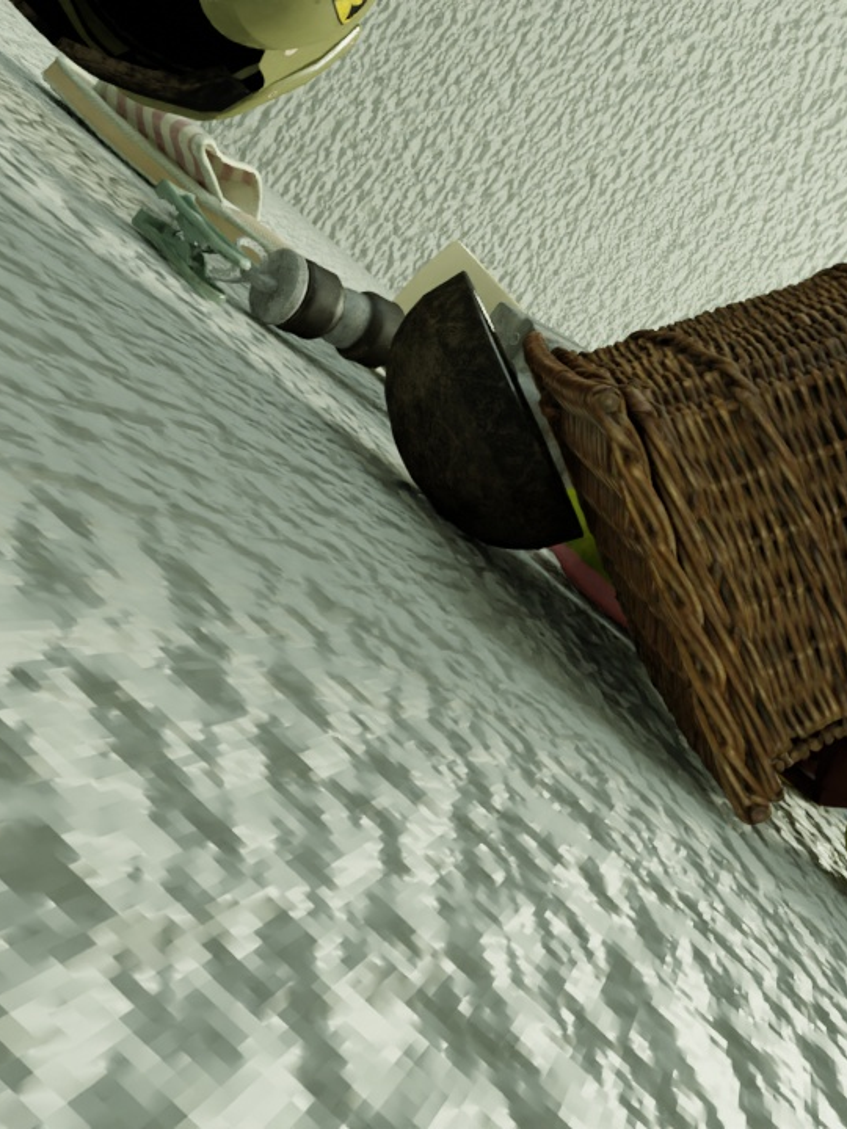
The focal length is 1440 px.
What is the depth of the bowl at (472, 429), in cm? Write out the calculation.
Endpoints: (424, 293), (554, 546)
Actual span ≈ 12.0 cm
Span in the image = √((554 − 424)² + (546 − 293)²) = 284 px
Distance = focal length × actual span ÷ span in the image = 1440 × 12.0 ÷ 284 = 60.8 cm
